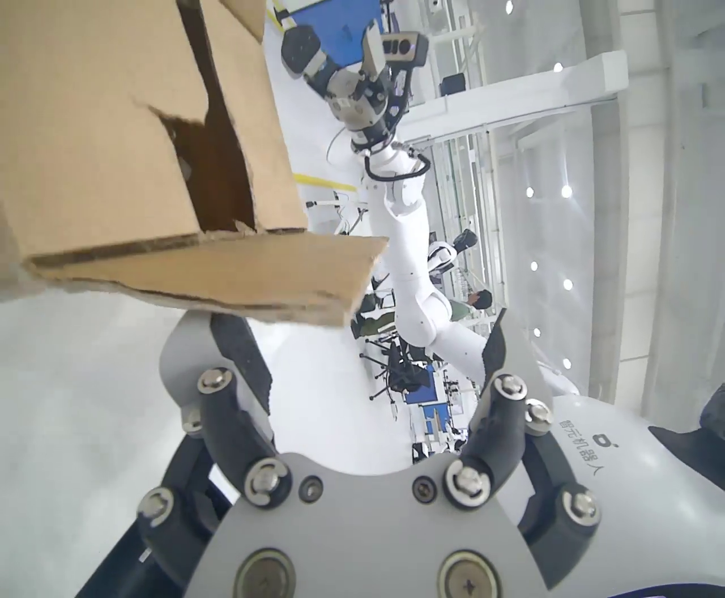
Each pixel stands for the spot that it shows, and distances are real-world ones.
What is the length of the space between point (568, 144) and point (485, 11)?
2.976m

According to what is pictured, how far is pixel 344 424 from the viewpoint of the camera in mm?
2670

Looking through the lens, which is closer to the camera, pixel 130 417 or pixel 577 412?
pixel 130 417

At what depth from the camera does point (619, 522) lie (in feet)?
0.691

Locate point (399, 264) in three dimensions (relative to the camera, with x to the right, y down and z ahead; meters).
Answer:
(0.056, -0.064, 0.487)

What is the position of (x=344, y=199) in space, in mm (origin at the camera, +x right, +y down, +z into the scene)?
(-345, -1451, 3896)

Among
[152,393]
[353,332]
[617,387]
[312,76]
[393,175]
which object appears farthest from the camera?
[617,387]

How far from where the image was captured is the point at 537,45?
445.1 centimetres

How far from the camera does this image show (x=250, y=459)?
0.064 meters

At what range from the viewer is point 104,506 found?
205 millimetres

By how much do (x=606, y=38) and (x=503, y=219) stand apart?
11.764ft

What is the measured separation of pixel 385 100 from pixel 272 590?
416mm

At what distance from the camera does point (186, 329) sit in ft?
0.281

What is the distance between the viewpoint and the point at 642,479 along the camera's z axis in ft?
0.765

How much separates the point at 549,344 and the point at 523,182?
3927mm

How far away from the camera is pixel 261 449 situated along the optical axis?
0.067 metres

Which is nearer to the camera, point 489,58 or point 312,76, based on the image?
point 312,76

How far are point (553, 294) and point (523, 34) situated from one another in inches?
206.40

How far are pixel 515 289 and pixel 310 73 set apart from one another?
764.6cm

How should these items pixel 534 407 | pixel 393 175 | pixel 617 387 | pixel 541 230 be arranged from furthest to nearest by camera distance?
pixel 541 230 → pixel 617 387 → pixel 393 175 → pixel 534 407

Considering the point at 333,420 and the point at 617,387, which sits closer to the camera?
the point at 333,420

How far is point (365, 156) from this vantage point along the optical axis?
391 millimetres

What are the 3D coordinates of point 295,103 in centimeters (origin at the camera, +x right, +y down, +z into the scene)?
(-77.9, -210.7, 282.5)
